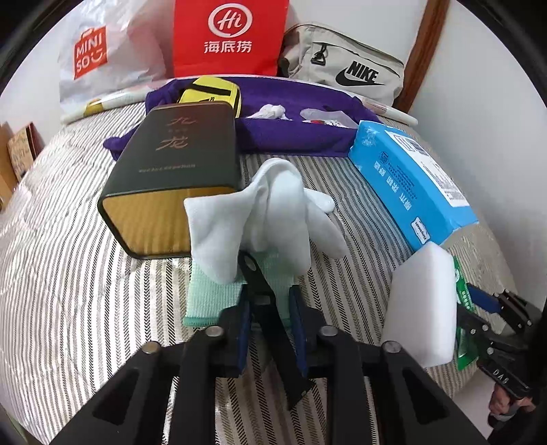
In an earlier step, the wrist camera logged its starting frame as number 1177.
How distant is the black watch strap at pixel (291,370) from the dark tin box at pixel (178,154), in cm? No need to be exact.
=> 13
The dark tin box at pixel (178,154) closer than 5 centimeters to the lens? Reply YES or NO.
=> NO
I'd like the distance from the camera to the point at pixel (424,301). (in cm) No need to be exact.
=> 10
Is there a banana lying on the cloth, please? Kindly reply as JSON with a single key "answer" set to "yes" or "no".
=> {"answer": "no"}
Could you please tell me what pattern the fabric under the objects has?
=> The fabric has thin dark stripes on a pale background.
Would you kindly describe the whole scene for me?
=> Assorted items are spread out on a patterned cloth, including a dark box with a gold-coloured side, a purple cloth, a blue and white box and some crumpled white material. A red bag and other pale bags with printed logos sit along the back. Black mechanical parts are visible at the bottom and right edges.
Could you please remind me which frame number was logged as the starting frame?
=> The starting frame was logged as number 1177.
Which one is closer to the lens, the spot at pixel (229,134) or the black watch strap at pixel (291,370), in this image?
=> black watch strap at pixel (291,370)
